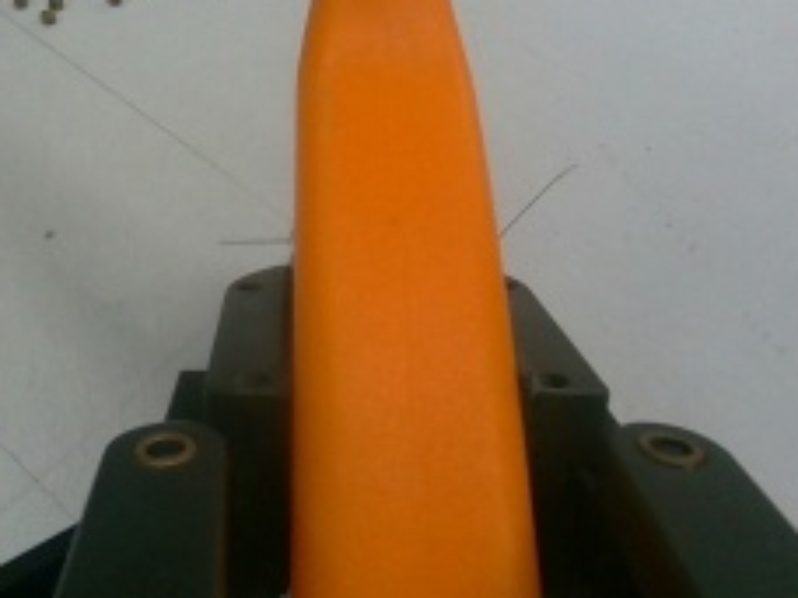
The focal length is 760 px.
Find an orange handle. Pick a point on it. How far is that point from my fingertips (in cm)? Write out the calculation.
Where the fingertips would meet: pixel (363, 330), depth ~ 11.2 cm
Orange handle: pixel (414, 543), depth ~ 6.9 cm
Forward = object depth - fingertip depth = 6.9 - 11.2 = -4.3 cm
Right of the fingertips ~ 0.1 cm
Down from the fingertips ~ 1.7 cm
Total distance = sqrt(forward**2 + right**2 + down**2) = sqrt((-4.3)**2 + 0.1**2 + 1.7**2) = 4.6 cm
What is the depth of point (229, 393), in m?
0.079
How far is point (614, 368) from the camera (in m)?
0.191
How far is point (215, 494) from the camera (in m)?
0.065
